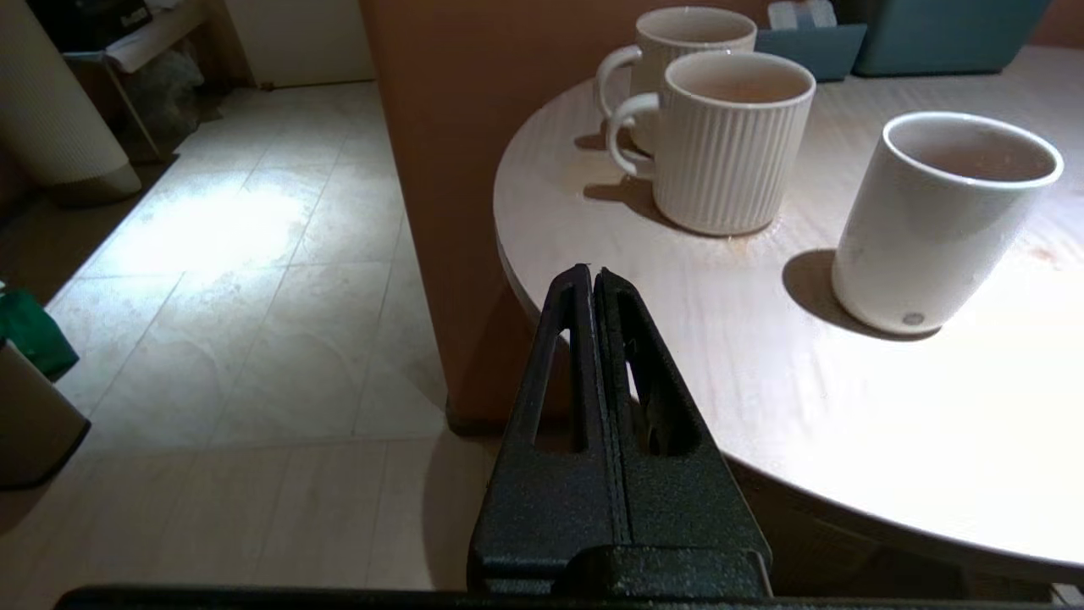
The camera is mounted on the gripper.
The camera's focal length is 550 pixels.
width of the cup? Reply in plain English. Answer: Something like 7.9 cm.
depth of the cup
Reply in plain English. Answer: It's 25.7 cm away.
